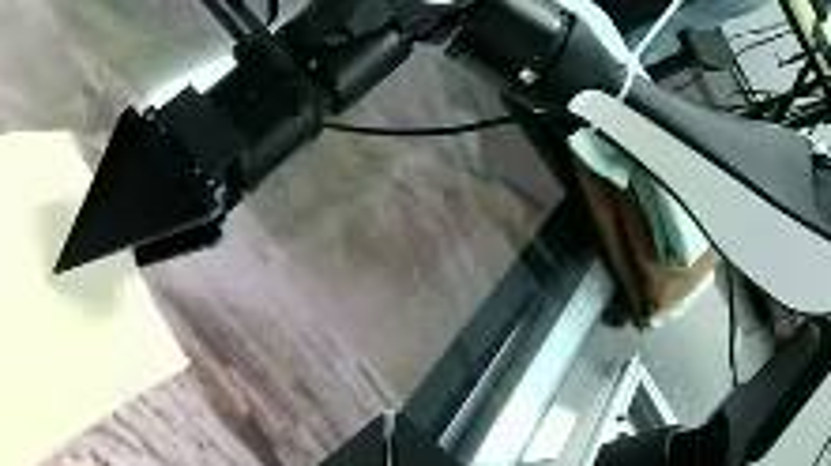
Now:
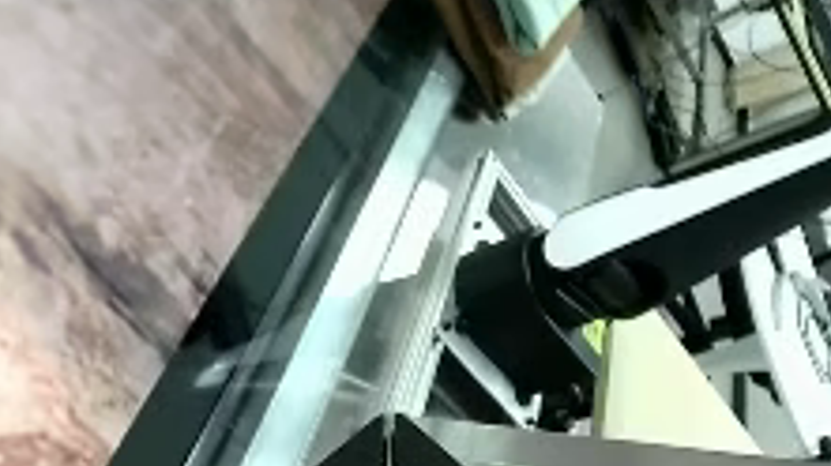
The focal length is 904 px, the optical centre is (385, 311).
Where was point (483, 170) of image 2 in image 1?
[627, 371]
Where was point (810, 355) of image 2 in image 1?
out of view
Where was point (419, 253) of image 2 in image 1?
[562, 439]
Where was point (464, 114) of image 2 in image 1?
[612, 320]
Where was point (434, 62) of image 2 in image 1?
[589, 269]
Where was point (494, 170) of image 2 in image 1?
[637, 373]
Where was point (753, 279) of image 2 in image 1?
out of view
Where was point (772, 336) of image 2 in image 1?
out of view
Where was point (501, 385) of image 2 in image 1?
out of view
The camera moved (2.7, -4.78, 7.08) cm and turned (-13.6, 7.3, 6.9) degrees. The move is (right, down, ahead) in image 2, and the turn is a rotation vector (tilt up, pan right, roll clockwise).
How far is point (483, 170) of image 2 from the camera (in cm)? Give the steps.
Same point in image 1: (627, 371)
Lens distortion: small
Corrected for the turn = (627, 371) rotated by (13.6, -7.3, -6.9) degrees = (502, 134)
Disparity in y = 134 - 170 = -36 px
Pixels from centre = 134 - 311 = -177 px
Depth = (focal length × move down - pixels from centre × move ahead) / disparity = (904 × (-4.78) - (-177) × 7.08) / (-36) = (-4321.12 - (-1253.16)) / (-36) = -3067.96 / (-36) = 85.2 cm
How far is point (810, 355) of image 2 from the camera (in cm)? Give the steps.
Same point in image 1: out of view, so can't triangulate
Estimated depth ≈ 168.2 cm
